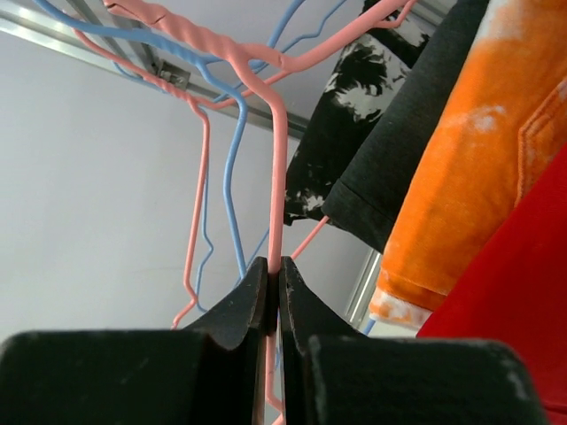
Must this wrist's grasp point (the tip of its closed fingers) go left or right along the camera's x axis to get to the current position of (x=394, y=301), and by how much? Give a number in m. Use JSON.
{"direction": "right", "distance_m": 0.070}

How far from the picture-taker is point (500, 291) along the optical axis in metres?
0.158

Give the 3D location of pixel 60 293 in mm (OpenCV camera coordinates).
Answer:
(-376, 132, 580)

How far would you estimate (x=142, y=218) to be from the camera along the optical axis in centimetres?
57.7

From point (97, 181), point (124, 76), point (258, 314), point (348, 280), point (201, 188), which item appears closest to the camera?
point (258, 314)

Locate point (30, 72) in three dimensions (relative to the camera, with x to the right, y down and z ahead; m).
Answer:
(-0.346, -0.196, 0.470)

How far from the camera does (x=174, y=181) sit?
57.2cm

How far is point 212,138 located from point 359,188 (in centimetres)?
35.8

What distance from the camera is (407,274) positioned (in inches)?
7.99

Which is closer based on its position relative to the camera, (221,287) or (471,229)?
(471,229)

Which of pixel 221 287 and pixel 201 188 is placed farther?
pixel 221 287

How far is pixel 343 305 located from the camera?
732 mm

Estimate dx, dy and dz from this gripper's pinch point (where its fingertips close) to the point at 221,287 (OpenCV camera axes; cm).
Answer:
(-11.2, 11.5, 50.3)

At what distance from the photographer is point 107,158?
535mm

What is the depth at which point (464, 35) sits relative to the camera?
9.47 inches

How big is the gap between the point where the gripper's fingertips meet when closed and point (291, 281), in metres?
0.040

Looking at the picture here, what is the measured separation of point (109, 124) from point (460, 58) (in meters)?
0.478

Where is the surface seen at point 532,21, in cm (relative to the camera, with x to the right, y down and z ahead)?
(12.9, -10.0, 17.8)

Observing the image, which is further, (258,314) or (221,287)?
(221,287)

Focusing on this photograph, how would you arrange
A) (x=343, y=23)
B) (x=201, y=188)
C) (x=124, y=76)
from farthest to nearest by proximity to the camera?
(x=343, y=23), (x=124, y=76), (x=201, y=188)

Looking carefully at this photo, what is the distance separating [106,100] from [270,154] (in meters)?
0.263

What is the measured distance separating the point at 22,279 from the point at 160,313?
227mm

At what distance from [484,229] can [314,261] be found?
50.1 cm

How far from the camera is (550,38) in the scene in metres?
0.177

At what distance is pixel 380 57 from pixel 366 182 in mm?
183

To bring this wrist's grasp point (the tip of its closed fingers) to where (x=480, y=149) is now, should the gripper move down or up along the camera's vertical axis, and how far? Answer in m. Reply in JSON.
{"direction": "up", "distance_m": 0.056}

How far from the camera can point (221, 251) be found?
0.630 metres
